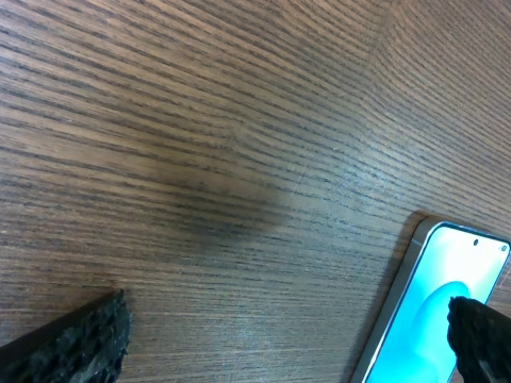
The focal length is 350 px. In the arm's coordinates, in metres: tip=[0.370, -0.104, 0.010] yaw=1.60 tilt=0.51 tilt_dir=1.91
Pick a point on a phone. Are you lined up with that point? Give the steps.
Phone: pixel (458, 255)
Spot straight below the gripper: (257, 272)
Gap right in the image ≈ 0.095 m
Gap up in the image ≈ -0.013 m (measured parallel to the ground, though from here the point appears above the landing spot)
Image right, in the arm's axes = (cos(yaw), sin(yaw)) = (cos(1.60), sin(1.60)) = (-0.029, 1.000)
Image up, in the arm's axes = (-sin(yaw), cos(yaw)) = (-1.000, -0.029)
Move = gap right * image right + gap up * image up = 0.095 * (-0.029, 1.000) + (-0.013) * (-1.000, -0.029) = (0.010, 0.095) m
Goal = tip + move = (0.370, -0.104) + (0.010, 0.095) = (0.380, -0.009) m
Distance to move = sqrt(0.010^2 + 0.095^2) = 0.096 m
Lined up (within 0.02 m)? 0.096 >= 0.02, so no
